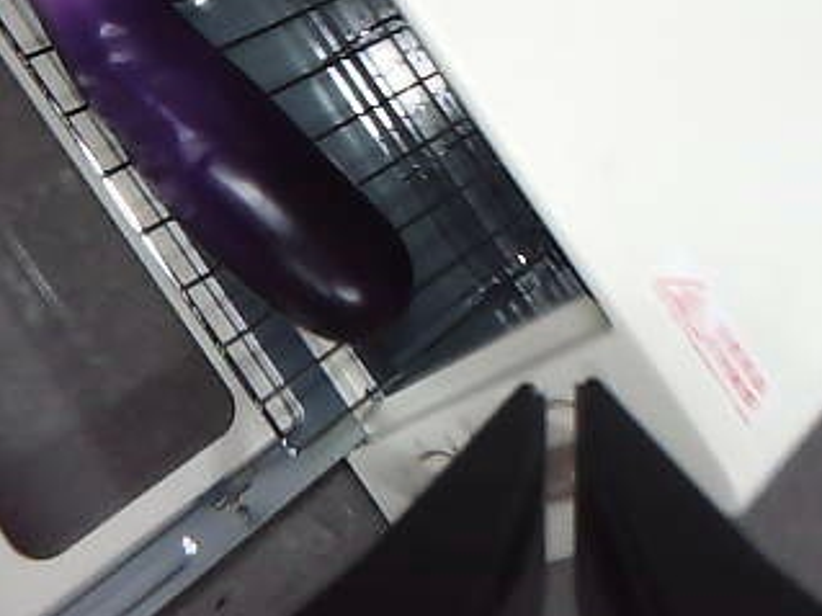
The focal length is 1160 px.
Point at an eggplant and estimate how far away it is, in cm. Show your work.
Position in the image: (251, 186)
Edge pixels: (124, 144), (221, 51)
Span in the image = √((221 - 124)² + (144 - 51)²) = 134 px
Physical span ≈ 4.3 cm
Depth = focal length · physical span / span in the image = 1160 · 4.3 / 134 = 37.2 cm
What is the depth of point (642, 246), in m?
0.33
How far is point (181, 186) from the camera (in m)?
0.38
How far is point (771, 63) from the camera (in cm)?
41.0
